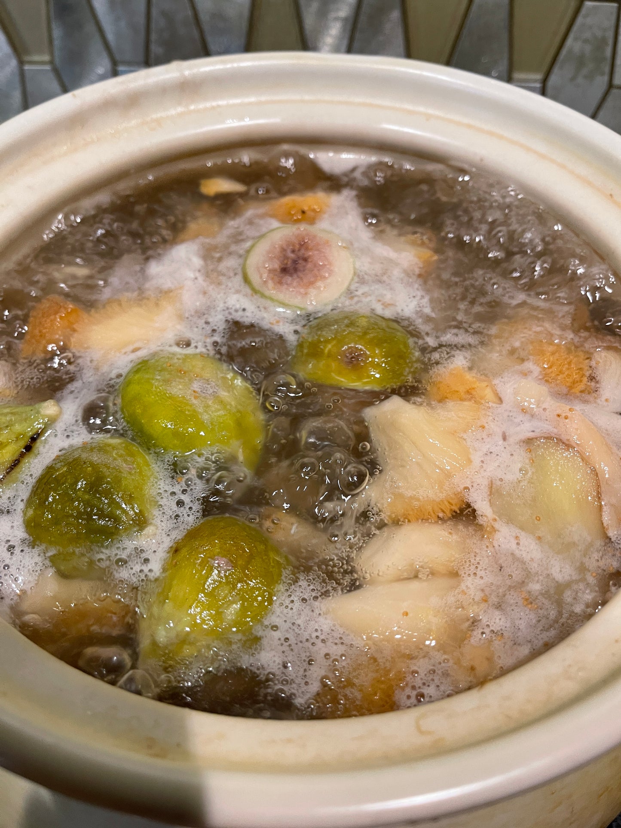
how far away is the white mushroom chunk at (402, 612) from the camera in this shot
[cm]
27.2 centimeters
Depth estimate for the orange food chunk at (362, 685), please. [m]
0.264 meters
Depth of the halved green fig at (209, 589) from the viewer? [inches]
10.6 inches
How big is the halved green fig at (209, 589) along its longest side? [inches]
1.9 inches
